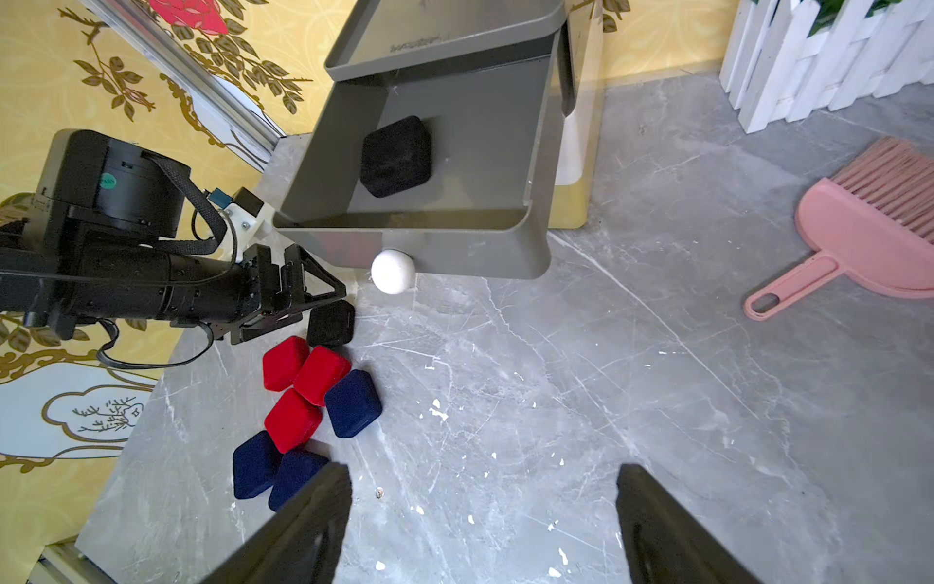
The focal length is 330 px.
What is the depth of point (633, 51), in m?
0.437
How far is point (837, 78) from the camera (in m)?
0.313
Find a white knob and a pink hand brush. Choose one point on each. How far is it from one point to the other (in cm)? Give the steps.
White knob: at (394, 266), depth ≈ 21.6 cm
Pink hand brush: at (864, 217), depth ≈ 28.6 cm
Offset in the image plane ≈ 39.4 cm
Depth offset = 28.6 − 21.6 = 7.0 cm
Straight-line distance = √(offset in the image plane² + depth offset²) = √(39.4² + 7.0²) = 40.0 cm
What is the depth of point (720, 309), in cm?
30.4
